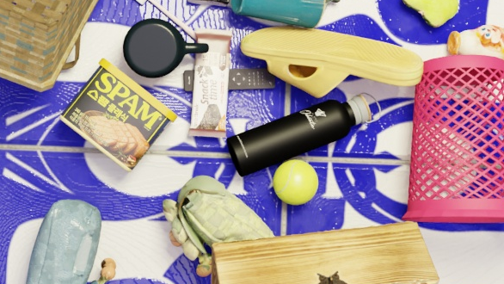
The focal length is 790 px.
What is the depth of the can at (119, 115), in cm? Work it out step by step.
Edge pixels: (81, 88), (152, 144)
Physical size across the line of sight ≈ 12.9 cm
Size in pixels = √((152 − 81)² + (144 − 88)²) = 90 px
Distance from the camera = focal length × physical size / size in pixels = 790 × 12.9 / 90 = 113.2 cm
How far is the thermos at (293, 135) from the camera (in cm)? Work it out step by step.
Edge pixels: (231, 158), (377, 103)
Physical size across the line of sight ≈ 22.8 cm
Size in pixels = √((377 − 231)² + (158 − 103)²) = 156 px
Distance from the camera = focal length × physical size / size in pixels = 790 × 22.8 / 156 = 115.5 cm
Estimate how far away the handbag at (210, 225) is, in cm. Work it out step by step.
Edge pixels: (163, 204), (274, 235)
Physical size across the line of sight ≈ 16.2 cm
Size in pixels = √((274 − 163)² + (235 − 204)²) = 115 px
Distance from the camera = focal length × physical size / size in pixels = 790 × 16.2 / 115 = 111.3 cm
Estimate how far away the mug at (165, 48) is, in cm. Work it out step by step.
Edge pixels: (122, 47), (208, 47)
Physical size across the line of sight ≈ 12.3 cm
Size in pixels = 208 − 122 = 86 px
Distance from the camera = focal length × physical size / size in pixels = 790 × 12.3 / 86 = 113.0 cm
